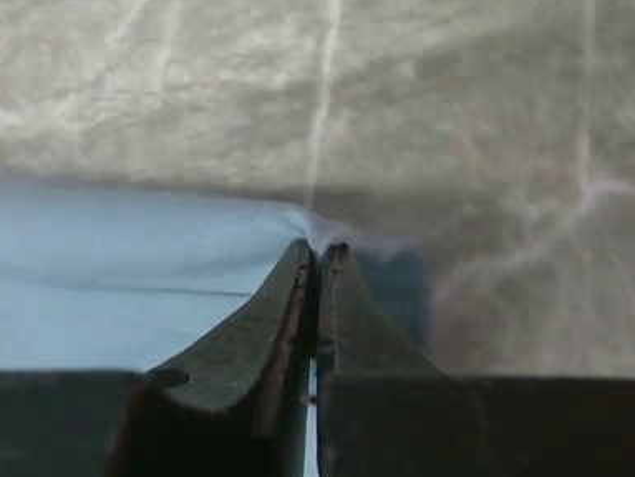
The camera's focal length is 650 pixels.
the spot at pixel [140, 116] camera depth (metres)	0.299
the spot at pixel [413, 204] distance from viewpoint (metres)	0.284
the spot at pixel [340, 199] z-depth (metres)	0.288
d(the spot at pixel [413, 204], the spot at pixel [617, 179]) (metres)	0.088
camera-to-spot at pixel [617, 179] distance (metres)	0.272
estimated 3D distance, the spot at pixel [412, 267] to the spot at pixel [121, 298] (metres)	0.131
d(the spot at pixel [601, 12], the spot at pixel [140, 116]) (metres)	0.211
